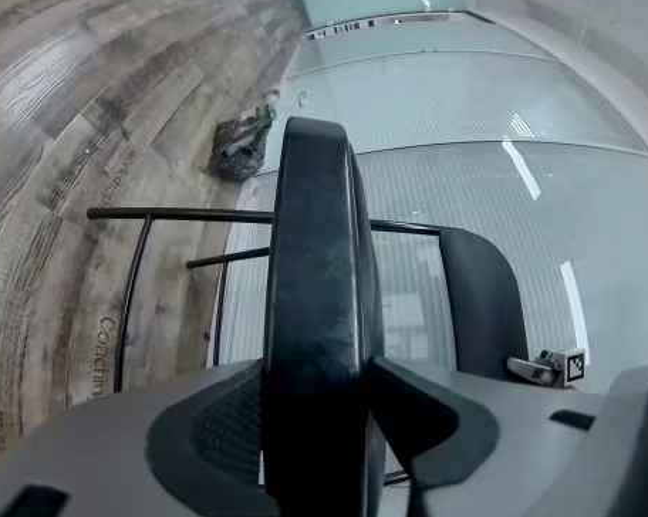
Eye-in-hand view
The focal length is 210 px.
(1) Checking: how far is the dark bag at (243, 142) from the spot at (515, 362)? Answer in a sentence. Don't guess: give 'null' if it isn't shown.
Solution: The segment joining the dark bag at (243, 142) and the spot at (515, 362) has a length of 108.8 centimetres.
(2) Distance between the spot at (215, 260) and the spot at (438, 286) please
Answer in a sentence.
Solution: The spot at (215, 260) and the spot at (438, 286) sit about 69.7 centimetres from each other.
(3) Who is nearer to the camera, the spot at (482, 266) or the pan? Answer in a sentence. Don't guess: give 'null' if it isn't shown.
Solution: null
